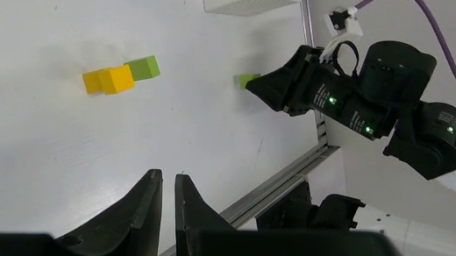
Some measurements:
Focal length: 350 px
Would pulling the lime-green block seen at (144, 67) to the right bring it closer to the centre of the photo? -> Yes
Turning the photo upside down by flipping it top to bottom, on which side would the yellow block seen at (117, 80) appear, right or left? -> Left
